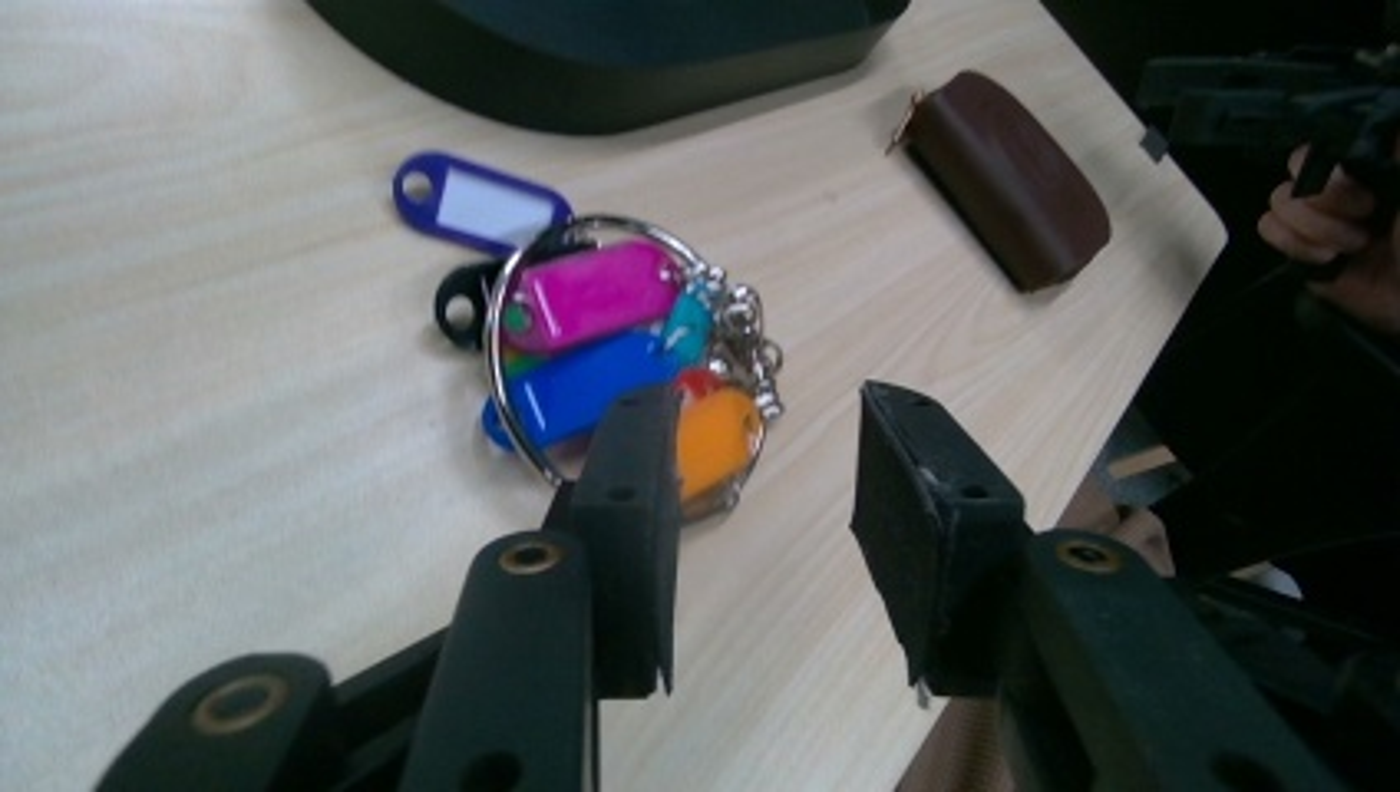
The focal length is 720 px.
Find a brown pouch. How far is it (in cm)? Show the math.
Position in the image: (1005, 173)
Edge pixels: (935, 94), (1081, 268)
Span in pixels = √((1081 − 935)² + (268 − 94)²) = 227 px
True span ≈ 9.9 cm
Distance from the camera = focal length × true span / span in pixels = 720 × 9.9 / 227 = 31.4 cm
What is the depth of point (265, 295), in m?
0.158
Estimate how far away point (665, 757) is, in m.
0.158
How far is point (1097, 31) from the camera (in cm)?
55.8
